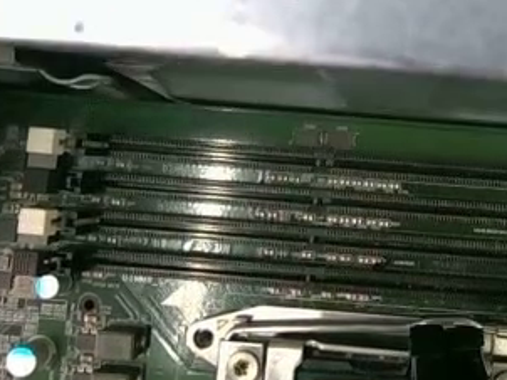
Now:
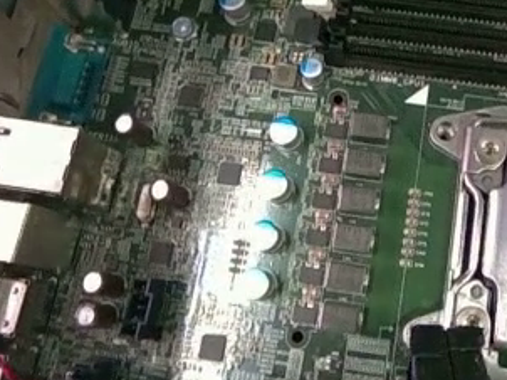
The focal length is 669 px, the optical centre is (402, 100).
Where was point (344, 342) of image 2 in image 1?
out of view
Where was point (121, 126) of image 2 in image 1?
out of view
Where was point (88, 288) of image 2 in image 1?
out of view
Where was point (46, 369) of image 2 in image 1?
out of view
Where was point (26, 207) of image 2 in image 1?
out of view
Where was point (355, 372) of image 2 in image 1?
out of view
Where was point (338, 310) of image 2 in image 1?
out of view
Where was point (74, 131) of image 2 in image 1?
out of view
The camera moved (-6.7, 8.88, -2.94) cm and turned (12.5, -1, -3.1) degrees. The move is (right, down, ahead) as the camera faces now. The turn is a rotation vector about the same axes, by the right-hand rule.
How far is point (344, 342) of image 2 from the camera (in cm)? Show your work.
In image 1: out of view, so can't triangulate
Estimated depth ≈ 17.4 cm
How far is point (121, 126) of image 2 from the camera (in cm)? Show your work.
In image 1: out of view, so can't triangulate
Estimated depth ≈ 17.9 cm
